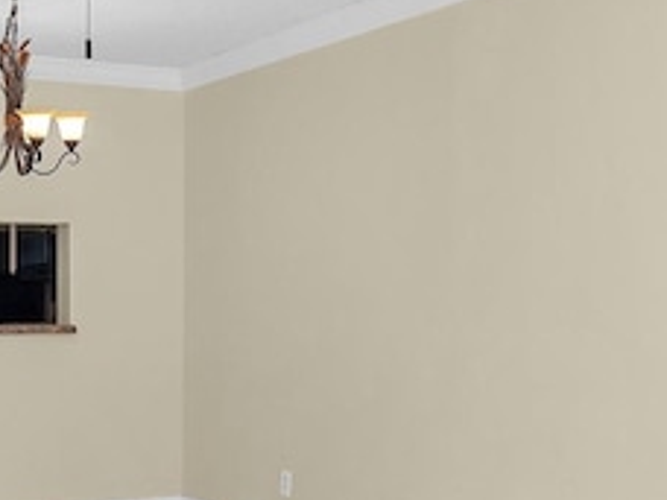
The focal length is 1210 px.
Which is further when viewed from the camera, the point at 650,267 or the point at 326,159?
the point at 326,159

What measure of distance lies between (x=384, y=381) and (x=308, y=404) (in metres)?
0.56

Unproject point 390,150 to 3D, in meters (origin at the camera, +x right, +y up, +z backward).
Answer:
(0.22, 0.40, -5.16)

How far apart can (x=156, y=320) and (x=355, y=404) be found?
5.29ft

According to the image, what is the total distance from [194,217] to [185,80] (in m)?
0.74

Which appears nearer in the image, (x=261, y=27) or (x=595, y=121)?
(x=595, y=121)

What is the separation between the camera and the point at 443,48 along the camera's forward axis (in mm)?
4911

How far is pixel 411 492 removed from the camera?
4.98 metres

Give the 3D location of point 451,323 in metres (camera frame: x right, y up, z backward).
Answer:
(0.44, -0.29, -4.83)

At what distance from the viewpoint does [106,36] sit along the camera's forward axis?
565cm

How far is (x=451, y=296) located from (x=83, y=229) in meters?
2.28

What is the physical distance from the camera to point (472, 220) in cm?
477

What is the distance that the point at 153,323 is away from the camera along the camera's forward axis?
6488 millimetres

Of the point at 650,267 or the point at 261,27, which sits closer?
the point at 650,267

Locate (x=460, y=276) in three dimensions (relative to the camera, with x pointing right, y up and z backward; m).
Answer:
(0.47, -0.11, -4.80)

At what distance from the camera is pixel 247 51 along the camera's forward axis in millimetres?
6004

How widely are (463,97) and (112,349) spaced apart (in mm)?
2488

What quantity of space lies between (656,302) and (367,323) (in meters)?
1.48

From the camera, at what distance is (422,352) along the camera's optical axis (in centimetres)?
496

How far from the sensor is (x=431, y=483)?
4.88m

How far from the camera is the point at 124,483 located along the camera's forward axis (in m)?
6.35
